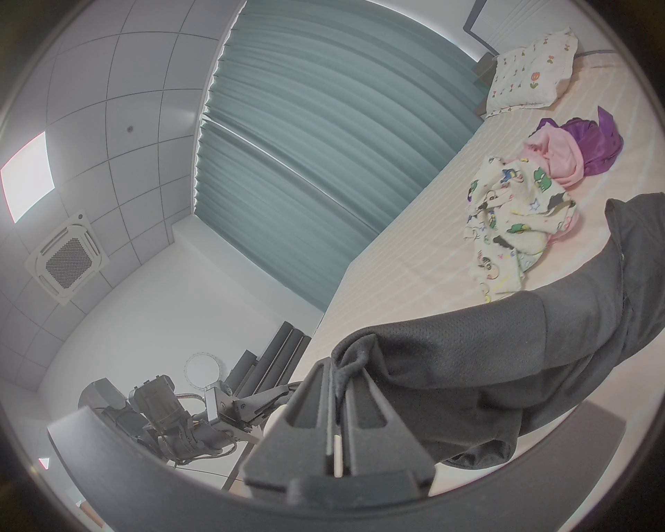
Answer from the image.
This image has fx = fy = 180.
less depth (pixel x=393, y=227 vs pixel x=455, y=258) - Pixel x=455, y=258.
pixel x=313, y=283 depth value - 2.5 m.
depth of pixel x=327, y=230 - 1.9 m.
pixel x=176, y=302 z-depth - 2.1 m.
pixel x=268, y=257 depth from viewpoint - 2.5 m.
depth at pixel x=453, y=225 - 0.5 m.
